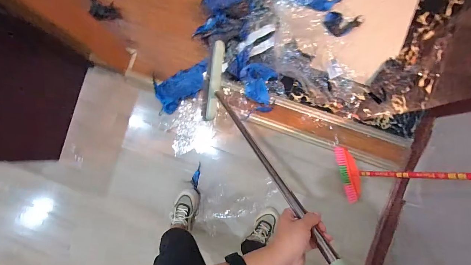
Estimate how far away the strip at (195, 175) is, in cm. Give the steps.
Endpoints: (199, 163), (194, 189)
Actual span ≈ 12.5 cm
Span in the image = √((199 - 194)² + (189 - 163)²) = 26 px
Focal length ≈ 250 px
Depth = focal length × actual span / span in the image = 250 × 12.5 / 26 = 120.2 cm
